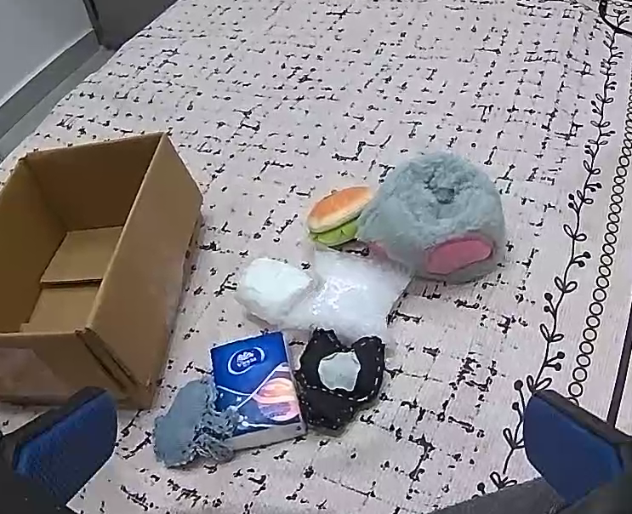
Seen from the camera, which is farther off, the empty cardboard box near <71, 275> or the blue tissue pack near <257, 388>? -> the empty cardboard box
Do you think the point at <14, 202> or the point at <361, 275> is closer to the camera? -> the point at <361, 275>
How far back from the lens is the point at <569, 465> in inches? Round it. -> about 4 inches
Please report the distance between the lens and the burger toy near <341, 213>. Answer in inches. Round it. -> about 18 inches
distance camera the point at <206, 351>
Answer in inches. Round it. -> about 18 inches
